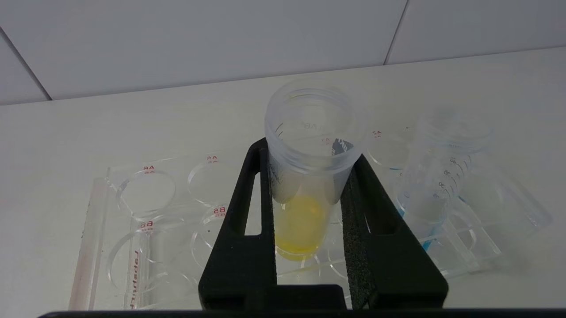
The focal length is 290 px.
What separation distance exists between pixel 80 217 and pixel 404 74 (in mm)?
381

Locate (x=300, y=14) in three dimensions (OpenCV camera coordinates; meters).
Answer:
(0.022, -0.151, 0.301)

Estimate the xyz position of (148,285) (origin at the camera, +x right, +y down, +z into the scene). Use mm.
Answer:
(-88, 87, 190)

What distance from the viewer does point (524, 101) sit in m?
0.35

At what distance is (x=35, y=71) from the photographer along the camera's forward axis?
0.28 m

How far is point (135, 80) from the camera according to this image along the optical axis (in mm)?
311

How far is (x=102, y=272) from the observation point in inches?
7.71

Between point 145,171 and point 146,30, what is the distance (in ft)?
0.45

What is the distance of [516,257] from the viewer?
0.22 metres

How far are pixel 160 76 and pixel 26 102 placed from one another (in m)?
0.14

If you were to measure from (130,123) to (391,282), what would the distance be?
28.9 centimetres

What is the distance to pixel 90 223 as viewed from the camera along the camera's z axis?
8.55 inches

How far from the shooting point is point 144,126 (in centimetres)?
28.5

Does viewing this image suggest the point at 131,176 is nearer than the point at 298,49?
Yes

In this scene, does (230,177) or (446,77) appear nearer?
(230,177)

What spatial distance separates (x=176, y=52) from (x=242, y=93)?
0.08m

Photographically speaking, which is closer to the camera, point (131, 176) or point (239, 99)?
point (131, 176)

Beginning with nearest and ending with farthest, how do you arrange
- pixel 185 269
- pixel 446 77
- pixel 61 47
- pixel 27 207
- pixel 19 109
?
pixel 185 269 < pixel 27 207 < pixel 61 47 < pixel 19 109 < pixel 446 77

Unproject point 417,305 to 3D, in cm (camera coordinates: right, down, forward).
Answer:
(3.1, 3.4, 6.4)

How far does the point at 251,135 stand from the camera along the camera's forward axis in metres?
0.28

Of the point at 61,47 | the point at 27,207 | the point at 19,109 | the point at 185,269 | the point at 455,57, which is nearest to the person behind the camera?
the point at 185,269

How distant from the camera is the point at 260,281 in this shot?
0.07m

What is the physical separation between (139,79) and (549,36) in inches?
22.58
